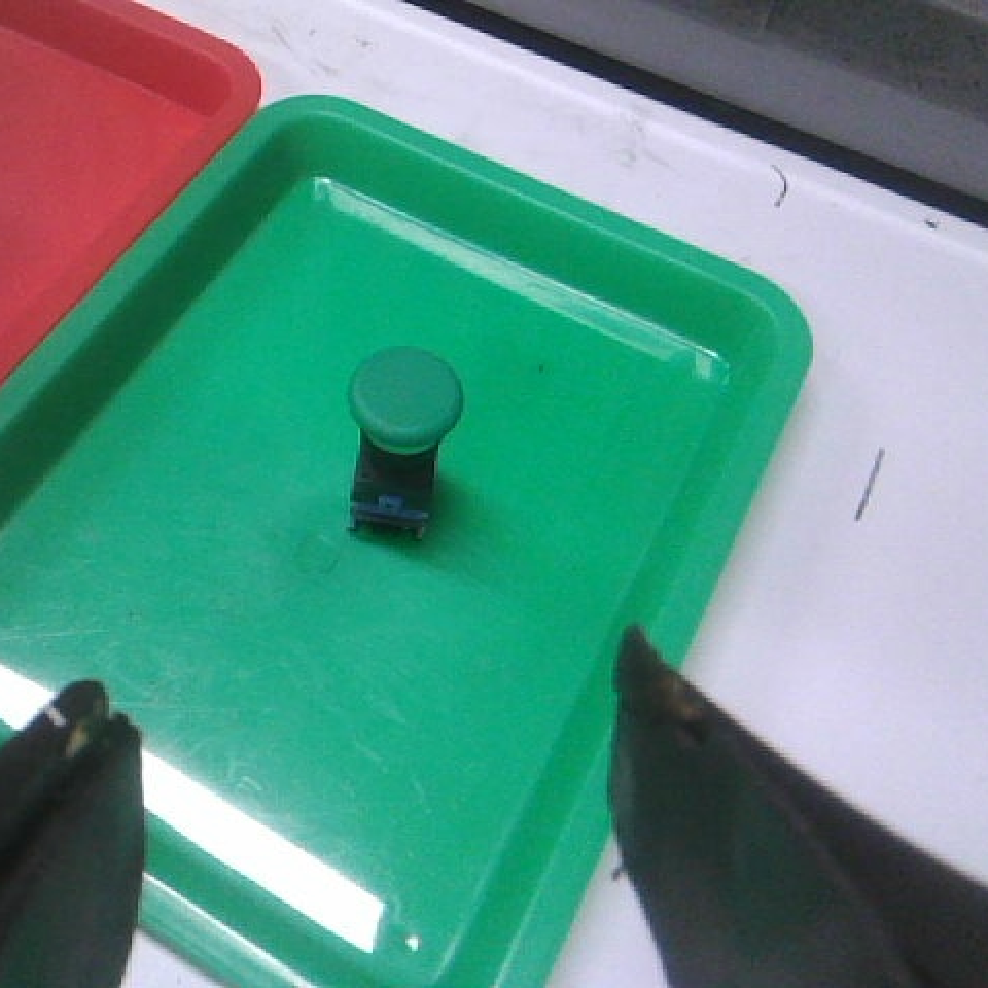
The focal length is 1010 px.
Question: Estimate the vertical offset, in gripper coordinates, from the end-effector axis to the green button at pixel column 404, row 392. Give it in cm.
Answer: 2.0cm down

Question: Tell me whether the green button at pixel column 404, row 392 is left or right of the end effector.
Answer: Right

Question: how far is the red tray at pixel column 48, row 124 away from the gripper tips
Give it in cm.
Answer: 44.2cm

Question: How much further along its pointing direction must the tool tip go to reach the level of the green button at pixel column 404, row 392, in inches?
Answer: 8.5in

